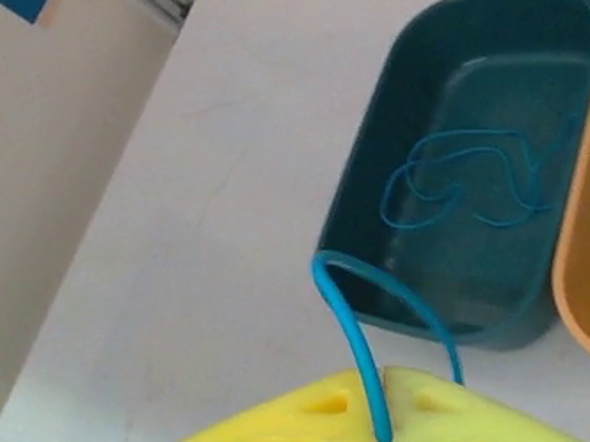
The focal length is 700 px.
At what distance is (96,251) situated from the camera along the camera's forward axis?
0.762 m

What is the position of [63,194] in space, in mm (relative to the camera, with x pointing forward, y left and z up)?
(843, 266, 33)

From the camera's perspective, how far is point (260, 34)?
741 millimetres

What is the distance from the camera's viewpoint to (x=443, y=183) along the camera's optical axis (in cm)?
50.4

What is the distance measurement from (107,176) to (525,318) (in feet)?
2.068

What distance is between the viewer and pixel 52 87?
82.0 centimetres

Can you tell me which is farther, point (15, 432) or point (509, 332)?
point (15, 432)

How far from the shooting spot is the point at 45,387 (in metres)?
0.719

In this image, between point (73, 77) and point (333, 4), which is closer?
point (333, 4)

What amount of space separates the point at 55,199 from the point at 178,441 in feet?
1.227

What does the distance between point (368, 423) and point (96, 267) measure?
706 millimetres

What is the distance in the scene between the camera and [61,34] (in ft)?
2.699

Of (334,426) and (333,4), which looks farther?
(333,4)

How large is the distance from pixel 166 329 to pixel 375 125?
27.6cm

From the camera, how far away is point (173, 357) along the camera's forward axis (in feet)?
2.033

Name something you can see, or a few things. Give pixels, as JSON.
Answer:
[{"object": "blue strand", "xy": [343, 306]}]

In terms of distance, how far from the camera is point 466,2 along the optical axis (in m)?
0.477

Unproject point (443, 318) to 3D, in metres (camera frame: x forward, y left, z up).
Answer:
(0.462, -0.099, -0.064)
